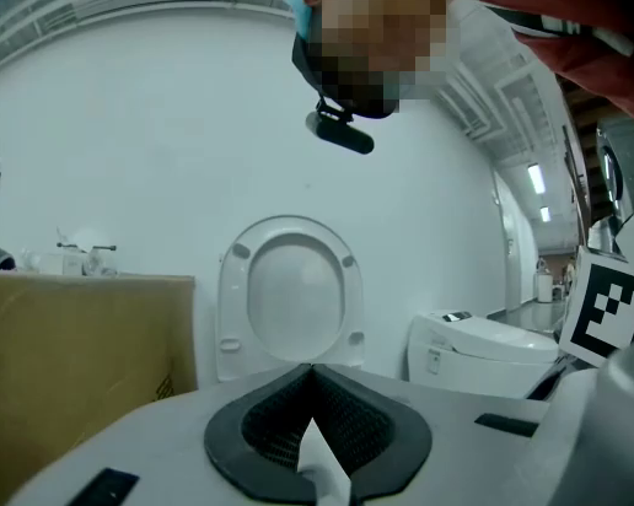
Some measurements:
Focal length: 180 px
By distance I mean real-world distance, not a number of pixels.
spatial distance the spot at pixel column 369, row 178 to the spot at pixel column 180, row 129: 32.8in
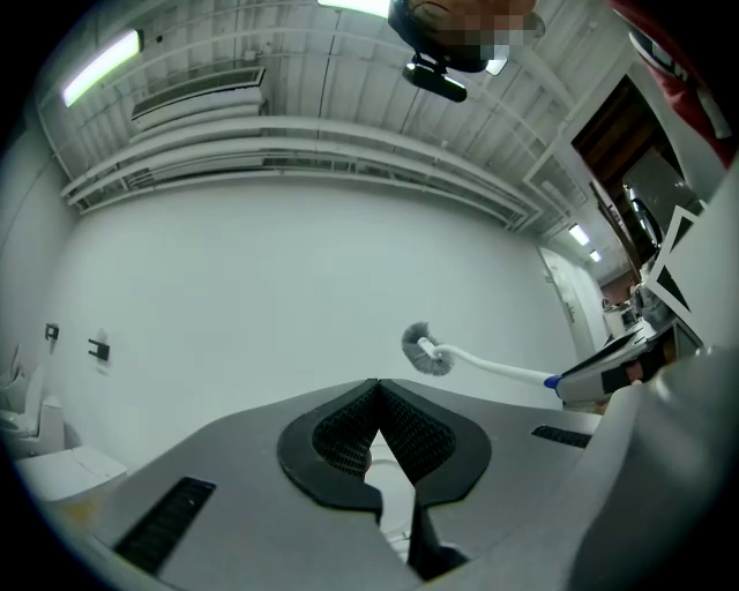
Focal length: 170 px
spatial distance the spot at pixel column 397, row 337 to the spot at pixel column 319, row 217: 36.7in
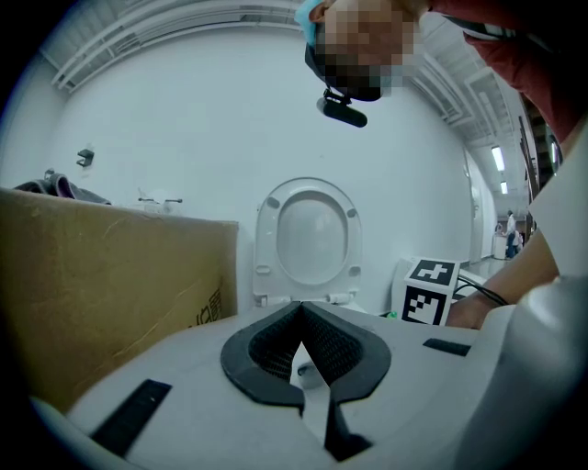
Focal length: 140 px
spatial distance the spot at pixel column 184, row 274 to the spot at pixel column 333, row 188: 18.0in
